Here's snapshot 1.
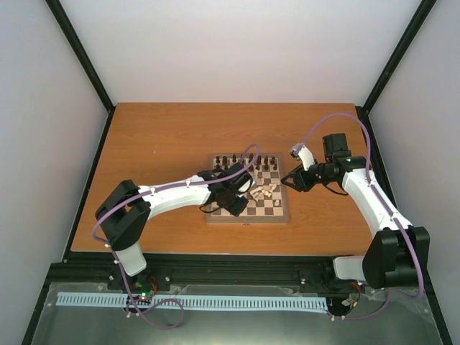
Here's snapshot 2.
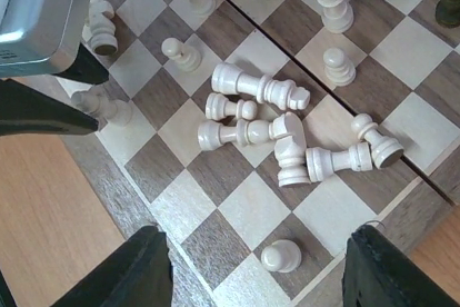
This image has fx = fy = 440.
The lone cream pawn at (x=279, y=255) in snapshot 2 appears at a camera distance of 0.212 m.
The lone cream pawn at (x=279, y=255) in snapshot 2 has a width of 0.021 m.
